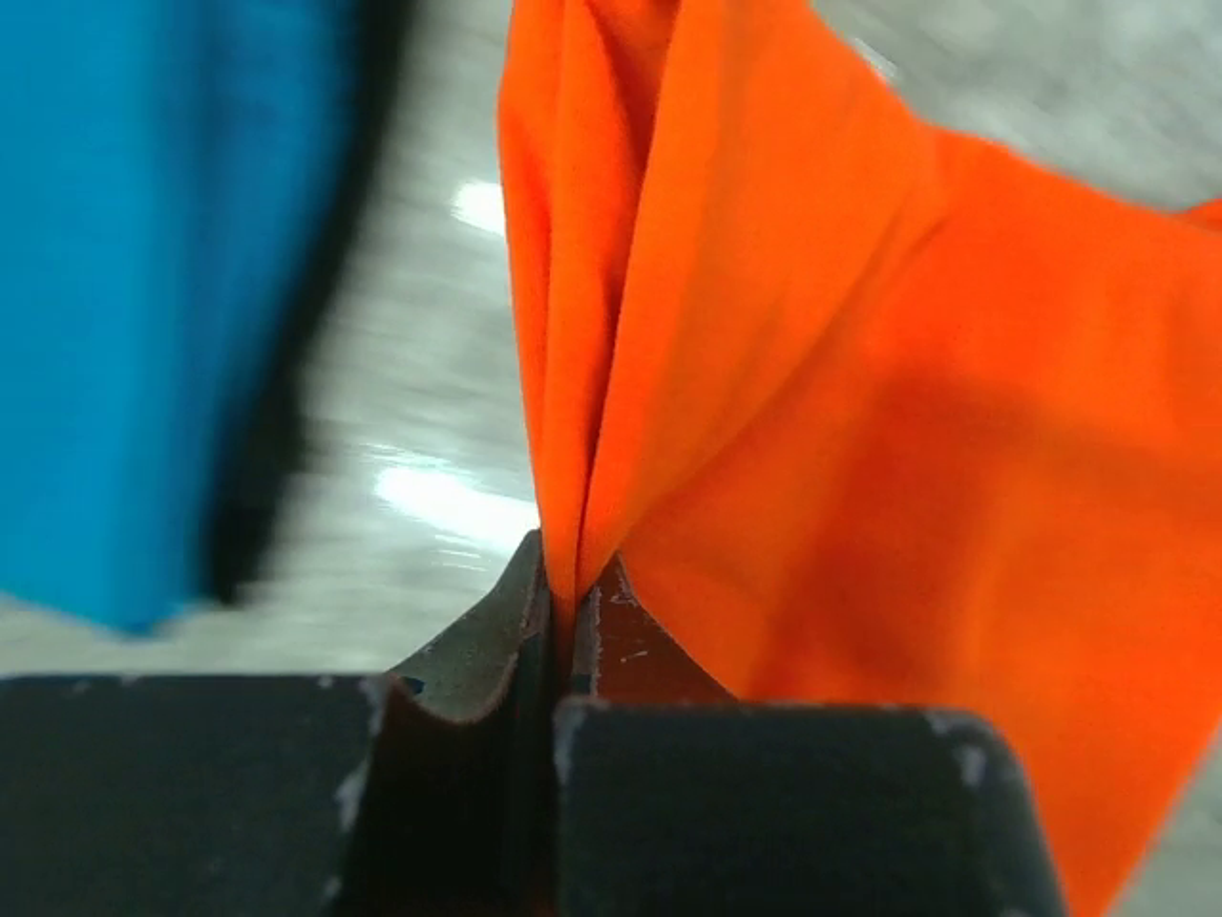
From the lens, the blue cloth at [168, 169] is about 17.9 cm away.
